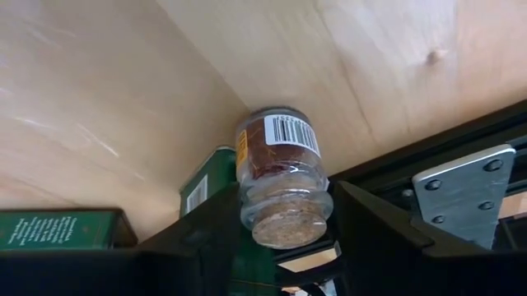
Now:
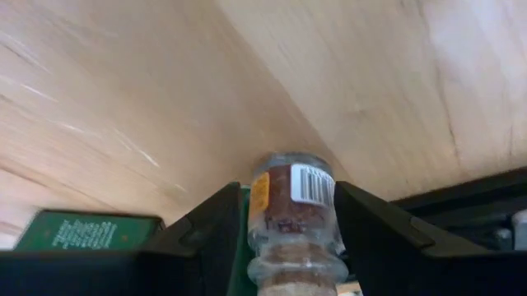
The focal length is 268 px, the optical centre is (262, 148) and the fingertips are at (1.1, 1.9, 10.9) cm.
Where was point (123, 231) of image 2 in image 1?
[84, 224]
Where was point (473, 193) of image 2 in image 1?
[386, 163]
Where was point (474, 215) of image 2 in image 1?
[387, 180]
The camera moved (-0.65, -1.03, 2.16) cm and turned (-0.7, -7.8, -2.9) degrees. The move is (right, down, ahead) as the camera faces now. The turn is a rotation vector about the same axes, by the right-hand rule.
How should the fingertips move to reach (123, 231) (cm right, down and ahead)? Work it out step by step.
Same point in image 1: (84, 224)
Lens distortion: small
Without the rotation = (84, 224) rotated by (0.7, 7.8, 2.9) degrees = (130, 207)
Shift in y = 207 - 231 = -24 px
Pixels from centre = 207 - 148 = 59 px
Depth = (focal length × move down - pixels from centre × move ahead) / shift = (268 × (-1.03) - 59 × 2.16) / (-24) = (-276.04 - 127.44) / (-24) = -403.48 / (-24) = 16.8 cm
Right of the camera = (x - centre x) × depth / focal length = (123 - 262) × 16.8 / 268 = -8.7 cm
Down from the camera = (y - centre y) × depth / focal length = (231 - 148) × 16.8 / 268 = 5.2 cm
From the fingertips = (right, down, depth) - fingertips = (-8.7, 5.2, 16.8) - (1.1, 1.9, 10.9) = (-9.8, 3.3, 5.9) cm
Between the fingers? no
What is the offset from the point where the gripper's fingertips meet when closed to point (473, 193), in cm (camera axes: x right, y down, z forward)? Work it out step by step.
Same point in image 1: (386, 163)
Lens distortion: small
Without the rotation = (386, 163) rotated by (0.7, 7.8, 2.9) degrees = (433, 168)
Shift in x = 433 - 473 = -40 px
Pixels from centre = 433 - 262 = 171 px
Depth = (focal length × move right - pixels from centre × move ahead) / shift = (268 × (-0.65) - 171 × 2.16) / (-40) = (-174.2 - 369.36) / (-40) = -543.56 / (-40) = 13.6 cm
Right of the camera ≈ 10.9 cm
Down from the camera ≈ 2.3 cm
From the fingertips = (right, down, depth) - fingertips = (10.9, 2.3, 13.6) - (1.1, 1.9, 10.9) = (9.8, 0.4, 2.7) cm
Between the fingers? no
